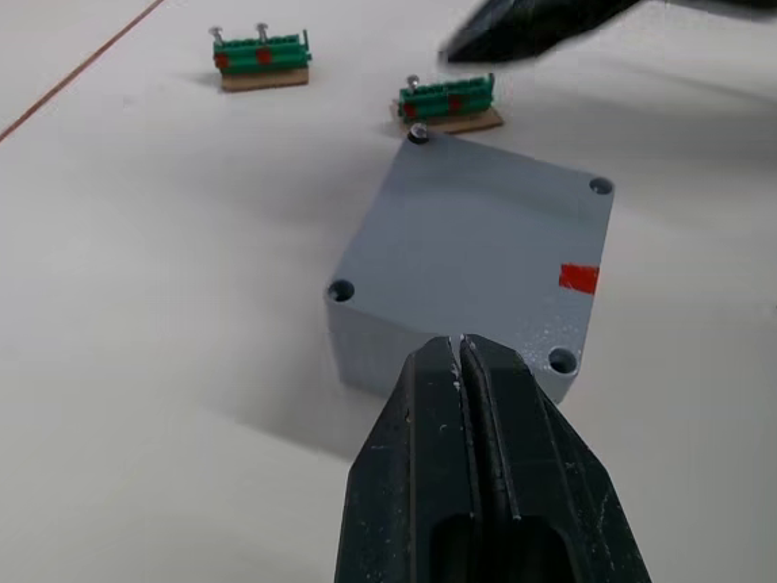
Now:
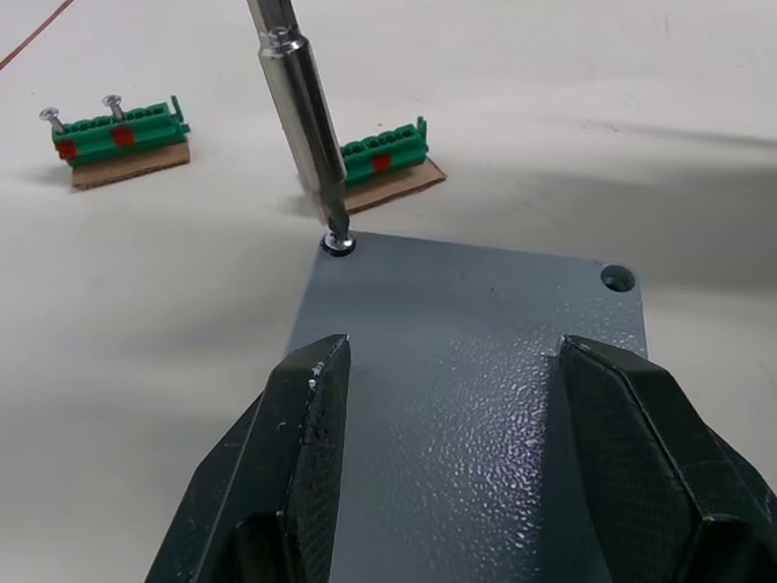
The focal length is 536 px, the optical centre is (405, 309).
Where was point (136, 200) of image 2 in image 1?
[265, 106]
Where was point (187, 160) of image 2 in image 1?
[306, 82]
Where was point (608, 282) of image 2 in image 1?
[594, 188]
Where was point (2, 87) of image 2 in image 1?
[171, 7]
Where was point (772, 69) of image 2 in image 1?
out of view
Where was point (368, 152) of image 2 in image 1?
[446, 93]
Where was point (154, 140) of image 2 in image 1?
[285, 62]
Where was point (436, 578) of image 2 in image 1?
[444, 319]
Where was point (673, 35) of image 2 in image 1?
[728, 33]
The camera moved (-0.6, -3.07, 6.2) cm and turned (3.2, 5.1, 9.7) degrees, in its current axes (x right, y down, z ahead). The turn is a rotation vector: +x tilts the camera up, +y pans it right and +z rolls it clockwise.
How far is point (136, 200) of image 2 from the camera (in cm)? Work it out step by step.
Match in image 1: (265, 106)
Lens distortion: small
Without the rotation = (265, 106) rotated by (-3.2, -5.1, -9.7) degrees = (185, 164)
Parallax in x = 185 - 136 = 49 px
Pixels from centre = 185 - 405 = -220 px
Depth = (focal length × move right - pixels from centre × move ahead) / parallax = (536 × (-0.6) - (-220) × 6.2) / 49 = (-321.6 - (-1364)) / 49 = 1042.4 / 49 = 21.3 cm
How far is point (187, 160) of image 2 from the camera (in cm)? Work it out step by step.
Match in image 1: (306, 82)
Lens distortion: small
Without the rotation = (306, 82) rotated by (-3.2, -5.1, -9.7) degrees = (224, 135)
Parallax in x = 224 - 187 = 37 px
Pixels from centre = 224 - 405 = -181 px
Depth = (focal length × move right - pixels from centre × move ahead) / parallax = (536 × (-0.6) - (-181) × 6.2) / 37 = (-321.6 - (-1122.2)) / 37 = 800.6 / 37 = 21.6 cm
